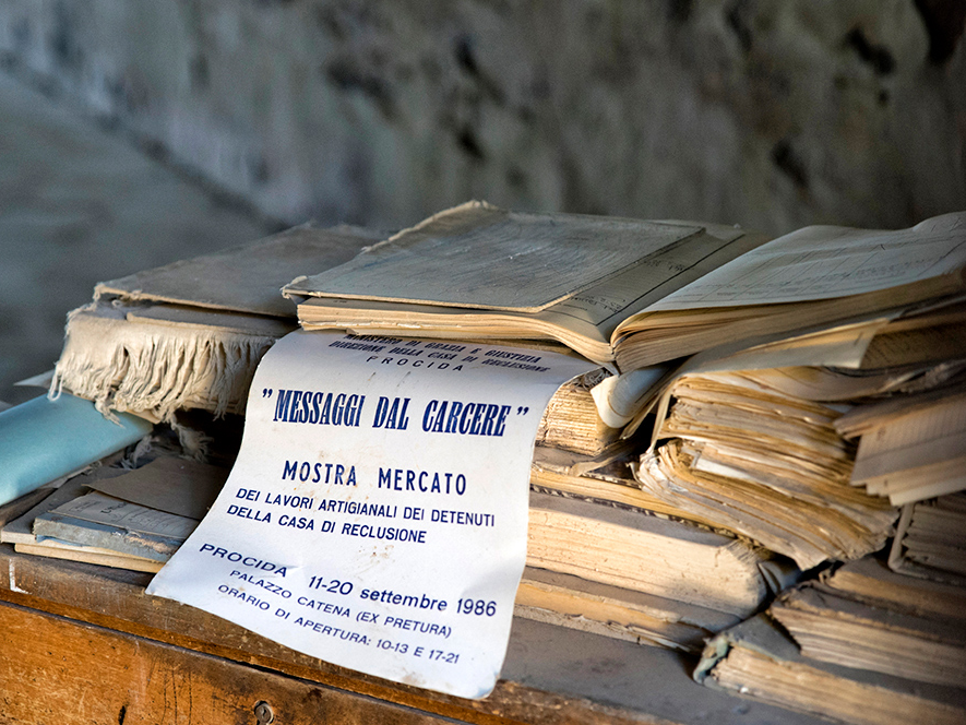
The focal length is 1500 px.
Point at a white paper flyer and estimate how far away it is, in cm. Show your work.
Pixel: (380, 504)
Opposite edges: (265, 633), (517, 347)
Apparent span = √((517 - 265)² + (633 - 347)²) = 381 px
Real span ≈ 23.5 cm
Depth = focal length · real span / apparent span = 1500 · 23.5 / 381 = 92.5 cm
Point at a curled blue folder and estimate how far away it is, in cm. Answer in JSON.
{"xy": [7, 454], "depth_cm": 104.1}
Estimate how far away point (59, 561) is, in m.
0.992
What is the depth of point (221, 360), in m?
1.060
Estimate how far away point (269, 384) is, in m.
0.990
